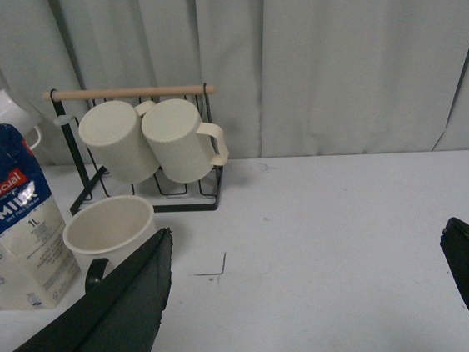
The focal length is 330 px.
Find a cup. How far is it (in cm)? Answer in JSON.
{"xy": [177, 134], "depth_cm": 41.1}
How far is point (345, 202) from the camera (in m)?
0.525
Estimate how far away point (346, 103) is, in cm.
57.5
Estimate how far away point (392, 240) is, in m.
0.453
